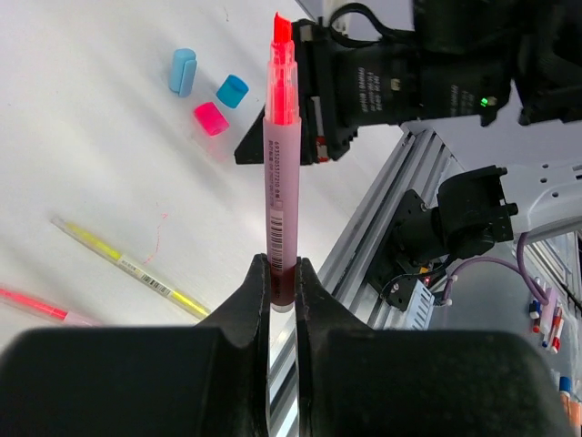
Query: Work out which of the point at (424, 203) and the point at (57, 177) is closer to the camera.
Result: The point at (57, 177)
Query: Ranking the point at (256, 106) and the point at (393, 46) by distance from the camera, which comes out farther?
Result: The point at (256, 106)
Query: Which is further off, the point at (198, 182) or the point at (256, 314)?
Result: The point at (198, 182)
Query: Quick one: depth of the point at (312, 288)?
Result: 11 centimetres
